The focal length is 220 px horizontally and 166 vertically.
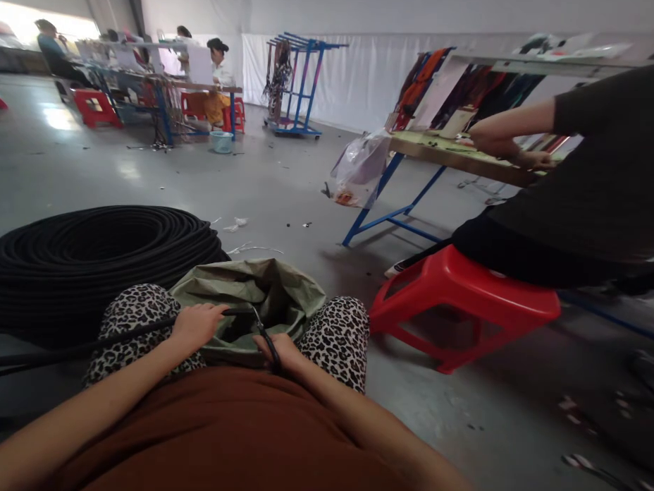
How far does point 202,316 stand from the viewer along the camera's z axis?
365mm

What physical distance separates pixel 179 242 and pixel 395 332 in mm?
966

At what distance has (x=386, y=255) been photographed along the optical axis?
149.6 cm

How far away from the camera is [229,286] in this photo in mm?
712

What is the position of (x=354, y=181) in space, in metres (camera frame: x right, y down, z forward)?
(0.123, -0.408, 1.098)

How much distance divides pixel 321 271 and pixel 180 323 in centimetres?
89.7

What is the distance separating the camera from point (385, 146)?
93.9 cm

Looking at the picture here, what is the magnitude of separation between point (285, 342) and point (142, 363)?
23.1 cm

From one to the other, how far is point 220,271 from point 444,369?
1.007 meters

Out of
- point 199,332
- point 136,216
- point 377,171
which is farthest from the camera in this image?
point 377,171

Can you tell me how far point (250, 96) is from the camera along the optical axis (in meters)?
5.983

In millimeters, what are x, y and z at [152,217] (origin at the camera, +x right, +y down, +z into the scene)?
(-713, -153, 801)

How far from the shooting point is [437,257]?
84.5 cm

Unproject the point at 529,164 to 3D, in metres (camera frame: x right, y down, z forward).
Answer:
(0.579, -0.316, 0.766)

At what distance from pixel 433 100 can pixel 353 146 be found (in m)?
0.643

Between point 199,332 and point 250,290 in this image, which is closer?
point 199,332

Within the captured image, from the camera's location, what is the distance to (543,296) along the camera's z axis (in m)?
0.733

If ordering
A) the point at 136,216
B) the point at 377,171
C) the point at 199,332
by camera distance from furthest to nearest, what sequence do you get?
1. the point at 377,171
2. the point at 136,216
3. the point at 199,332

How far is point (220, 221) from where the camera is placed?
134.1cm

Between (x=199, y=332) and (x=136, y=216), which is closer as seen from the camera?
(x=199, y=332)

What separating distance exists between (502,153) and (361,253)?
90.9 cm

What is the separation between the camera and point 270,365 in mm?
400
